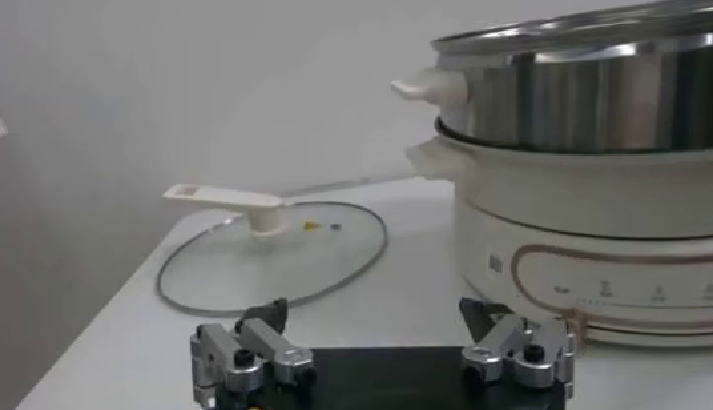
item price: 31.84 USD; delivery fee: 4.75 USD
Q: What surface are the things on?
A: They are on a plain white tabletop against a pale wall.
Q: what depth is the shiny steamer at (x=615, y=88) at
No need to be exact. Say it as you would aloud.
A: twenty-five centimetres
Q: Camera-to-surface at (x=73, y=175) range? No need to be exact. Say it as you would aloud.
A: seventy-five centimetres
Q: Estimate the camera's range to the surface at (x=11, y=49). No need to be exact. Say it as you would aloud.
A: sixty-eight centimetres
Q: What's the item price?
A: The item price is 31.84 USD.
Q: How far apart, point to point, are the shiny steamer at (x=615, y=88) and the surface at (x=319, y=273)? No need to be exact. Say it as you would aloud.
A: thirty-three centimetres
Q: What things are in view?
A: There is a glass lid with a cream handle, a cream electric cooker with a metal steamer on top, and a two-fingered gripper.
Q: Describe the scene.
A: A cream electric cooker with a shiny metal steamer section stands on the right, cut off by the edge of the photo. To its left, a round glass lid with a cream handle lies flat. The dark and silver fingers of a gripper reach in from the bottom.
